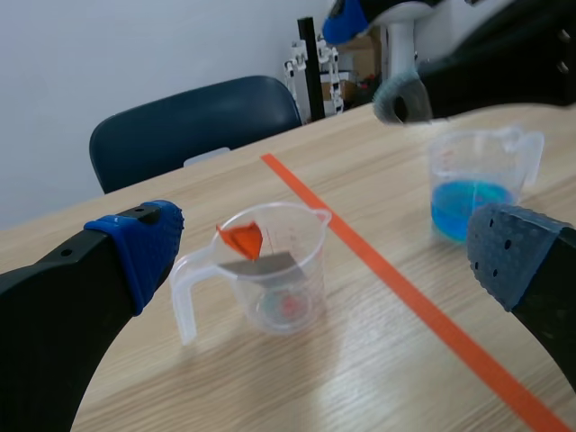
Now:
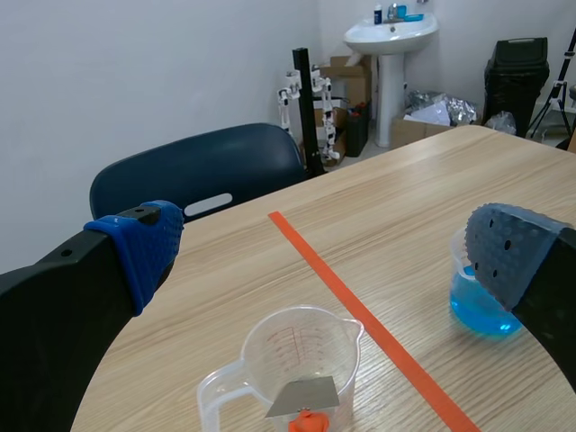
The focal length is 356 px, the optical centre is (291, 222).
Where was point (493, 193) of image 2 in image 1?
[488, 126]
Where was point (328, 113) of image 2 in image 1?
[335, 85]
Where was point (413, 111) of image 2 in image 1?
hidden
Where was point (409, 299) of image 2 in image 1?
[392, 217]
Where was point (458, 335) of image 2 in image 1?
[437, 244]
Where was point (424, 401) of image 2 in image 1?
[397, 298]
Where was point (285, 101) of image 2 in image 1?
[291, 72]
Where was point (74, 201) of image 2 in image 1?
[81, 165]
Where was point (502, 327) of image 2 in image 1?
hidden
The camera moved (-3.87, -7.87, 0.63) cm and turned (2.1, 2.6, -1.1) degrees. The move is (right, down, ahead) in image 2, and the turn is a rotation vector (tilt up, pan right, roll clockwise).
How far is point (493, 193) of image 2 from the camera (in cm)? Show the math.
In image 1: (488, 126)
Lens distortion: small
Without the rotation = (488, 126) rotated by (-2.1, -2.6, 1.1) degrees = (467, 145)
Parallax in y = 145 - 193 = -48 px
Pixels from centre = 145 - 222 = -77 px
Depth = (focal length * move down - pixels from centre * move ahead) / parallax = (356 * (-7.87) - (-77) * 0.63) / (-48) = (-2801.72 - (-48.51)) / (-48) = -2753.21 / (-48) = 57.4 cm
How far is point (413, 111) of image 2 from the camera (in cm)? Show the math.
In image 1: hidden, so can't triangulate
Depth by eye ~ 224.6 cm
